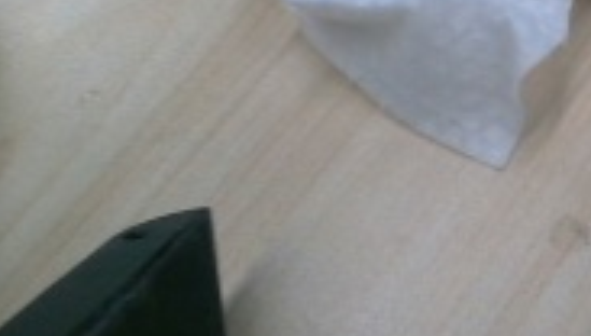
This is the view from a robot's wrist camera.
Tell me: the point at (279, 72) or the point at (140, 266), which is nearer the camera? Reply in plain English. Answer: Should be the point at (140, 266).
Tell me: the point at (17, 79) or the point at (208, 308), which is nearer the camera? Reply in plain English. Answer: Should be the point at (208, 308).
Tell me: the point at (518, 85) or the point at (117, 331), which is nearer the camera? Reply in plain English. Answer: Should be the point at (117, 331).
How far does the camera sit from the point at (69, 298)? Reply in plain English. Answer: It's roughly 68 millimeters from the lens.
